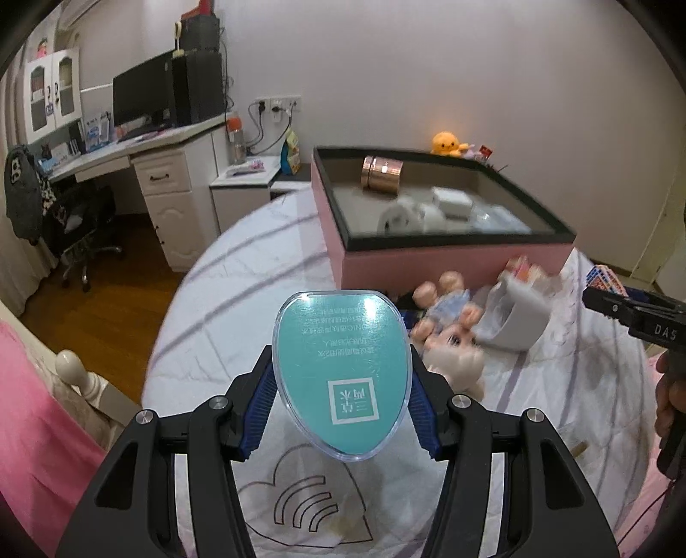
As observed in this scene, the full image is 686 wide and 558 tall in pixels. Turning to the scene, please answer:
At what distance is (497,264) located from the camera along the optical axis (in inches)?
8.08

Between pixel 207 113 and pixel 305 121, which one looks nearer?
pixel 207 113

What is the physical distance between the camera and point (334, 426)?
0.076 meters

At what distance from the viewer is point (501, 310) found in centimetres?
16.5

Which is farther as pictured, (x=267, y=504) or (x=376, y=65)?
(x=376, y=65)

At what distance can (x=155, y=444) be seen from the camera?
0.169 ft

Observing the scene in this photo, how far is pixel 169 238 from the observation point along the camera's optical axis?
1.101m

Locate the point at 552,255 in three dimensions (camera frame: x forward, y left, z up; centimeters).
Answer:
(21.6, -23.6, 2.9)

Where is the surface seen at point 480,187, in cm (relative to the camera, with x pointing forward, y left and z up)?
(37.6, -24.1, 15.9)

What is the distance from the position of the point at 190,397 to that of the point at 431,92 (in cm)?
147.8

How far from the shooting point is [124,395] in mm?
408

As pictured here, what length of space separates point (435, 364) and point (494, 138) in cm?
154.4

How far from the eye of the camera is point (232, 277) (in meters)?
0.214

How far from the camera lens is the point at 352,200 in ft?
1.066

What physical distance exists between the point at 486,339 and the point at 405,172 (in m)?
0.288

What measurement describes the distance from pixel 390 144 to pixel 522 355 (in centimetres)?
134.5

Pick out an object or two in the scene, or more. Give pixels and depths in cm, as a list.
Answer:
- white toy (403, 216): 20.8 cm
- copper tin (381, 171): 32.2 cm
- striped bed sheet (240, 309): 18.8 cm
- white box (450, 201): 29.6 cm
- doll (450, 343): 14.1 cm
